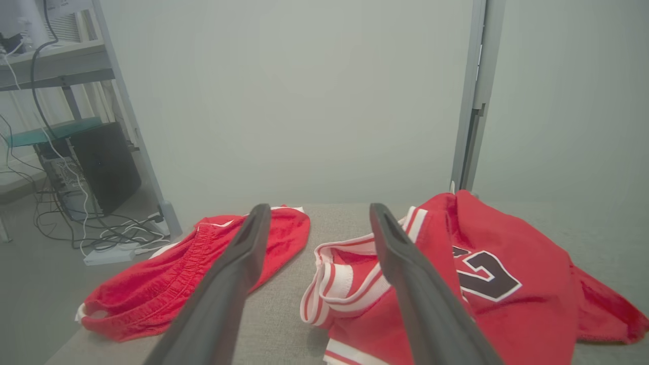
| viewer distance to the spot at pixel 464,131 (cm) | 68.9 |
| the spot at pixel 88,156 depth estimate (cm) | 119.8 |
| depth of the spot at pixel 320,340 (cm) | 22.5 |
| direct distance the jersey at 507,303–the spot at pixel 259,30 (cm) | 73.4 |
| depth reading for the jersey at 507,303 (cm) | 20.8 |
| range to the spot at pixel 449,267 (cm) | 16.2 |
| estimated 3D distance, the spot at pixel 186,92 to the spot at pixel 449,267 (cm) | 79.1 |
